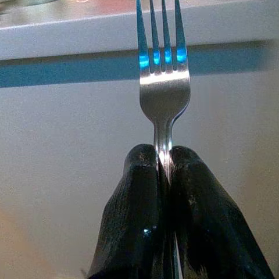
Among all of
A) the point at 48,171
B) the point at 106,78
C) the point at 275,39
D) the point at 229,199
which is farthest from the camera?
the point at 48,171

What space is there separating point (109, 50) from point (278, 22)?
151mm

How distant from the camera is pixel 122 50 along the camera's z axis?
0.759 ft

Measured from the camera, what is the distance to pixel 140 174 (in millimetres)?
73

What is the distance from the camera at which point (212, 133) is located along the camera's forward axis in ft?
0.92

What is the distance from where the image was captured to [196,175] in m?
0.07

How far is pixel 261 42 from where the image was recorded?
204mm

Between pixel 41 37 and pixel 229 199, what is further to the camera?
pixel 41 37

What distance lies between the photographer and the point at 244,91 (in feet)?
0.78

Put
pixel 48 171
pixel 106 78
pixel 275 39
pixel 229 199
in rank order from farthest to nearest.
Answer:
1. pixel 48 171
2. pixel 106 78
3. pixel 275 39
4. pixel 229 199

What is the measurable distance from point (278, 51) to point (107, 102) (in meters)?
0.19

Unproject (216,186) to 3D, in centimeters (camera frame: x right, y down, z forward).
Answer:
(2.2, 1.3, 6.7)

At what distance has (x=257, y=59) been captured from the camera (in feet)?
0.70

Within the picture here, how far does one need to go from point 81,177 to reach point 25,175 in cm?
12.1

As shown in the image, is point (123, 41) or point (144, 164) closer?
point (144, 164)

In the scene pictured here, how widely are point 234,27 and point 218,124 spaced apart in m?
0.11

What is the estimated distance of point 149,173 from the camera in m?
0.07

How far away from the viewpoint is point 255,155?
285mm

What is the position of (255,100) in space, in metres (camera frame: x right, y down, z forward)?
(0.121, -0.040, 0.241)

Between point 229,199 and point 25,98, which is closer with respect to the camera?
point 229,199

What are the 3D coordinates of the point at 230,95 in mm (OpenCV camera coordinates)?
(96, -46, 245)

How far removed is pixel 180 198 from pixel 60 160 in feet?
1.16
